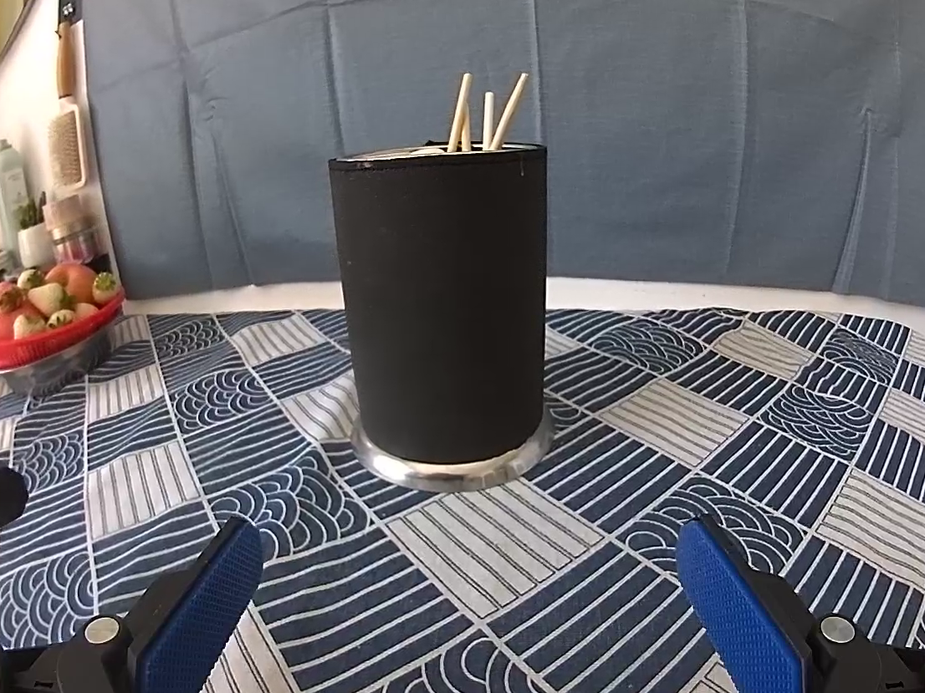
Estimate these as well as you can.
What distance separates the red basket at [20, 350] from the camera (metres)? Approx. 0.314 metres.
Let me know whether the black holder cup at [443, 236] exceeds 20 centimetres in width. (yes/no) No.
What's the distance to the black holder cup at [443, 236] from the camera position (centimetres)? Approx. 20.5 centimetres.
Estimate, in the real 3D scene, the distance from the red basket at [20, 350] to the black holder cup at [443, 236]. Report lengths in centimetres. Approx. 38.2 centimetres.
